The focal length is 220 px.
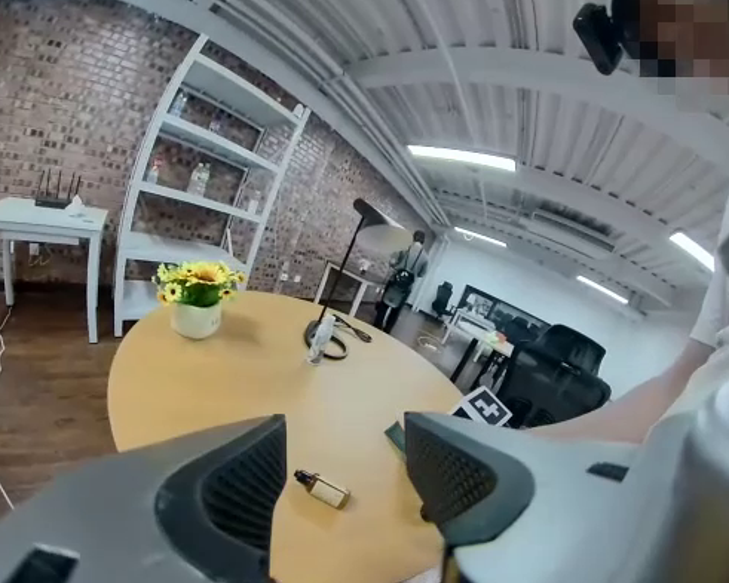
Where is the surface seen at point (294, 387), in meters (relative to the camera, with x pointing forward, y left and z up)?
(0.450, 0.151, -0.212)

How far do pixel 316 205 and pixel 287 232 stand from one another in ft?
1.809

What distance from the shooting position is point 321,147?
2.474 metres

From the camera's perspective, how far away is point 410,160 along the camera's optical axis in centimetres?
312.3

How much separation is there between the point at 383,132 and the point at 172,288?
314.1cm

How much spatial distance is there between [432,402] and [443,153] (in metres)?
2.484

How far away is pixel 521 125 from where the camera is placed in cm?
183.0

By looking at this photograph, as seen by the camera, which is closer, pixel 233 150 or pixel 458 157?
pixel 233 150

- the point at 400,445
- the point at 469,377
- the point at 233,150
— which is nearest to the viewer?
the point at 400,445

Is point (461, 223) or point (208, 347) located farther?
point (461, 223)

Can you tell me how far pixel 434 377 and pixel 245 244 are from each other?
2295mm

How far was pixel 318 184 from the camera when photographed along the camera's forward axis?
8.803 ft

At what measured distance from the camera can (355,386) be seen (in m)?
0.554

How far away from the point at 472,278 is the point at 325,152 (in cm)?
447.8

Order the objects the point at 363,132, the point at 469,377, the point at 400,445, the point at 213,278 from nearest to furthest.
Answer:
the point at 400,445 → the point at 213,278 → the point at 363,132 → the point at 469,377

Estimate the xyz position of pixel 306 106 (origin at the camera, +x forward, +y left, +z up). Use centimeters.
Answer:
(206.6, 61.1, 210.5)

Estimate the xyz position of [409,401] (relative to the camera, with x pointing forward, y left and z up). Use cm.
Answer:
(58.1, -12.7, -30.5)

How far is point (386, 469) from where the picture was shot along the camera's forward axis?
33.2 centimetres

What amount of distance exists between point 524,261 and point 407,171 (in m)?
3.673

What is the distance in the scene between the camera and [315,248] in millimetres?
3099

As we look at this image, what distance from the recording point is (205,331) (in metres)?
0.450

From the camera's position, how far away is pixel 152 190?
3.067ft

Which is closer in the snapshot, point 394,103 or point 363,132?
point 394,103
